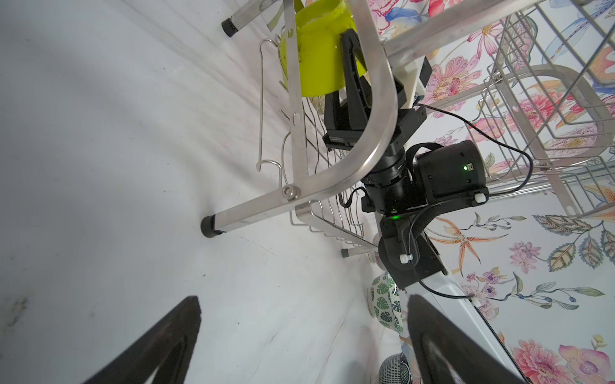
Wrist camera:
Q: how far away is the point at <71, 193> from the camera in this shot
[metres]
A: about 0.107 metres
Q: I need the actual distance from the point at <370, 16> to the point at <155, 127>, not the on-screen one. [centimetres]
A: about 16.4 centimetres
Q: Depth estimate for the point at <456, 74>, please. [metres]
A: about 0.498 metres
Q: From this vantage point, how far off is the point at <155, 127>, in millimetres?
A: about 153 millimetres
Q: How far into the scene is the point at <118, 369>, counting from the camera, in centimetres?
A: about 5.9 centimetres
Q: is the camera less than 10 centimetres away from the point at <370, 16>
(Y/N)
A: N
